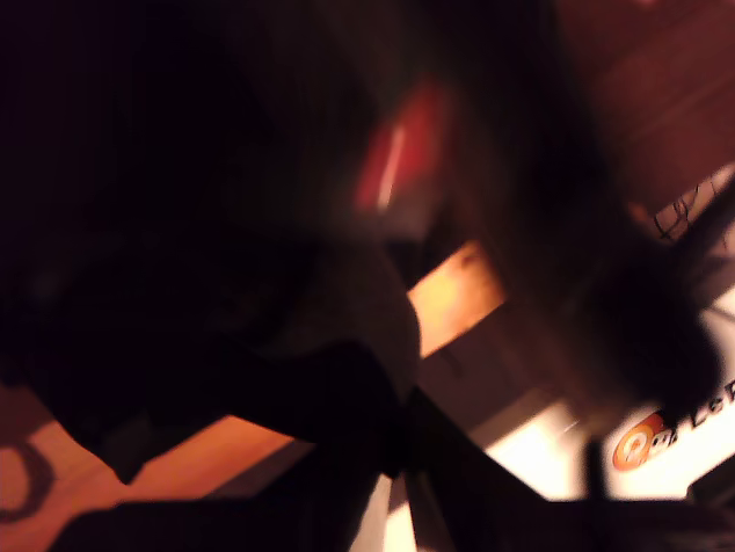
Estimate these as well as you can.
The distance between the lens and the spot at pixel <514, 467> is 32.4cm.
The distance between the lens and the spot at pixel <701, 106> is 27.2cm.
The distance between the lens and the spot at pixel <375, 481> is 9.7cm.
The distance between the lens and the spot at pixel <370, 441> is 9.8cm.
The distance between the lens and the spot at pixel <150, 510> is 5.7cm.
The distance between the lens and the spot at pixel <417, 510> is 10.1cm.
